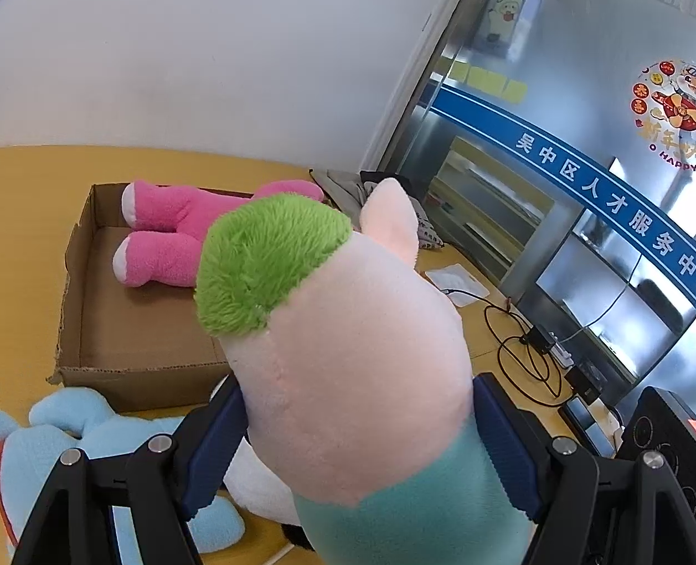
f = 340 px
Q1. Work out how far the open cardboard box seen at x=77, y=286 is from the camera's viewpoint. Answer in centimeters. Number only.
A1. 31.4

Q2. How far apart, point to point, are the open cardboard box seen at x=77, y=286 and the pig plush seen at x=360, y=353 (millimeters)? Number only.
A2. 391

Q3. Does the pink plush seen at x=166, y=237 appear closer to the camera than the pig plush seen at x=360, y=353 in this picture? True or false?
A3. false

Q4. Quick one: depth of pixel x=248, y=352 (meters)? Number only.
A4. 0.100

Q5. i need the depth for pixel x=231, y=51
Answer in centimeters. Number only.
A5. 70.3

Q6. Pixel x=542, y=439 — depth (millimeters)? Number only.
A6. 72

